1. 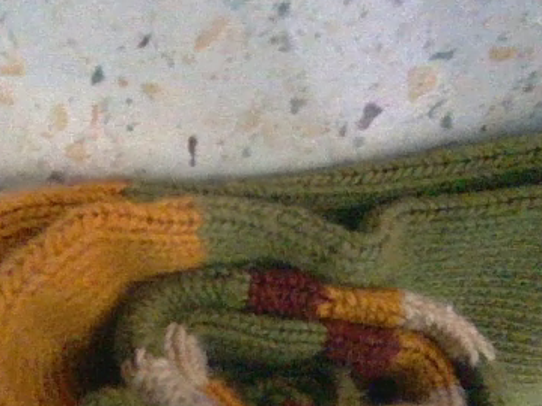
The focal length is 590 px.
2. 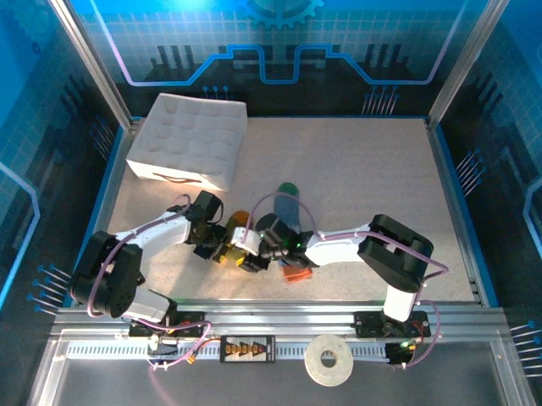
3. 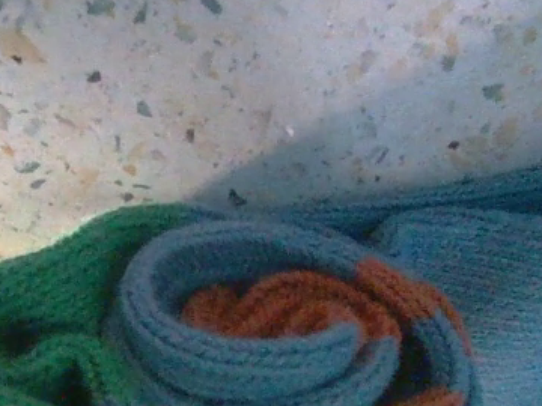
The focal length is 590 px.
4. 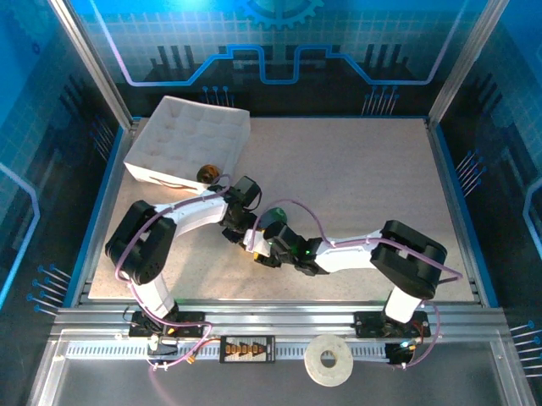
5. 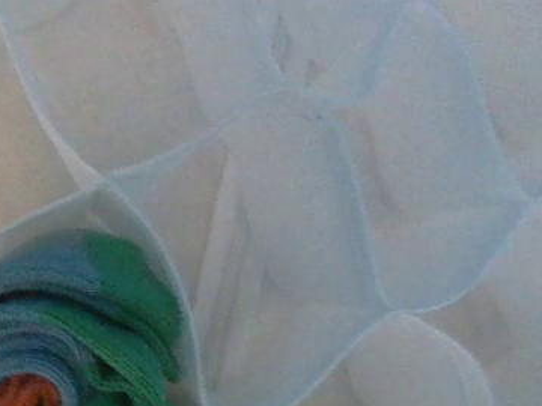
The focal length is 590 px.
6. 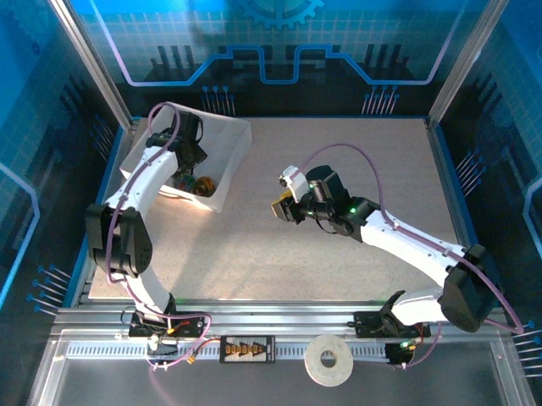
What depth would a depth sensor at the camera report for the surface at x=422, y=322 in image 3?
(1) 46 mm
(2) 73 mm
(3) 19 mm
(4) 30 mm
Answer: 2
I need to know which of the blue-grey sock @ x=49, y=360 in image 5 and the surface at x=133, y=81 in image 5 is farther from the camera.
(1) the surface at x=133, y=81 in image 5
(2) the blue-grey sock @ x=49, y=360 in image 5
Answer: 1
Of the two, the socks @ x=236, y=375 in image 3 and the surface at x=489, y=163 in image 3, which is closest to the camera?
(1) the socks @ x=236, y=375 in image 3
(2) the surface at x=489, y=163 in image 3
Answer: 1
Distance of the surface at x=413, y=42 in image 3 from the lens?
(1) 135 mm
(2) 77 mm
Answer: 2
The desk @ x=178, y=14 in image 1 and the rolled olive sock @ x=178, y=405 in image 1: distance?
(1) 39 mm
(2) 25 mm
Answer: 1
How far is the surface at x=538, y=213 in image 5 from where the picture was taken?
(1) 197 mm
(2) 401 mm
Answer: 1
